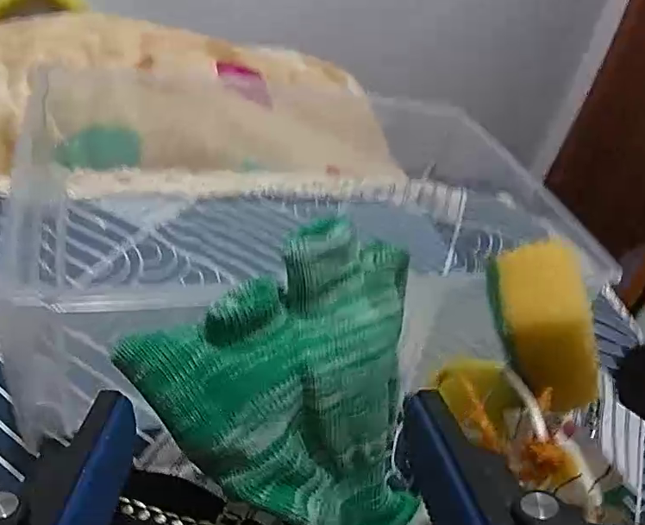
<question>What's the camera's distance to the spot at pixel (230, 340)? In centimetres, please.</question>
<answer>12.2 cm.</answer>
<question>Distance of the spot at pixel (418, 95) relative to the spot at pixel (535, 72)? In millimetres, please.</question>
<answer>596 mm.</answer>
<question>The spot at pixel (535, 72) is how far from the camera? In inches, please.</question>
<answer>79.1 in.</answer>
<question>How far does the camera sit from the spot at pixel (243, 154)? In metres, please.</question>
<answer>0.298 m.</answer>
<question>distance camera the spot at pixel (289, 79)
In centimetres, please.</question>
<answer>78.7 cm.</answer>
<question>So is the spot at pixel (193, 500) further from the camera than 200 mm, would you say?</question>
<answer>No.</answer>
